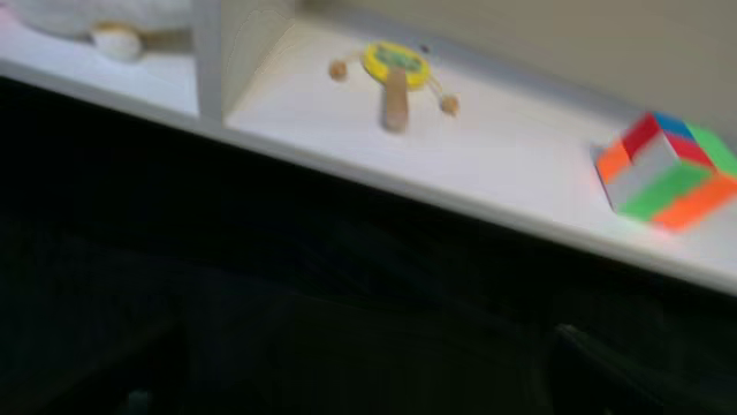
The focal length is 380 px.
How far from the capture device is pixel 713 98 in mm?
352

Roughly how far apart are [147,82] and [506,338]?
27.3 centimetres

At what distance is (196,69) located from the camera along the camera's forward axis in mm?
179

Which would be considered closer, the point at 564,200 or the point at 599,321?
the point at 564,200

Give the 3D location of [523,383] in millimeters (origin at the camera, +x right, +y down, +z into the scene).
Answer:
(103, 113, 246)

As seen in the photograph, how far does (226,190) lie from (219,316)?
96mm

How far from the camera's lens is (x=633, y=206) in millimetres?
241

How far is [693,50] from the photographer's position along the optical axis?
32.1cm

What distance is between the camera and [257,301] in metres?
0.234

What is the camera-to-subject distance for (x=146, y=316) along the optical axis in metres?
0.212

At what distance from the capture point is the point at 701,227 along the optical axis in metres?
0.269

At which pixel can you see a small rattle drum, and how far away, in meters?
(396, 70), 0.268 meters

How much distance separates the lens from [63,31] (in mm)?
198

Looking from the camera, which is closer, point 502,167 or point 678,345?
point 502,167

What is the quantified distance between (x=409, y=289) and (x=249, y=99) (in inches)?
6.38

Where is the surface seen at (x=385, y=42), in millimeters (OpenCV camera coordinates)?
(15, -138, 306)

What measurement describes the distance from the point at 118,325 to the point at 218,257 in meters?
0.065

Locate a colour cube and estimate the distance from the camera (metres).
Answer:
(666, 170), 0.216 metres

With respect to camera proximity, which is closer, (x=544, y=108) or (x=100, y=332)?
(x=100, y=332)
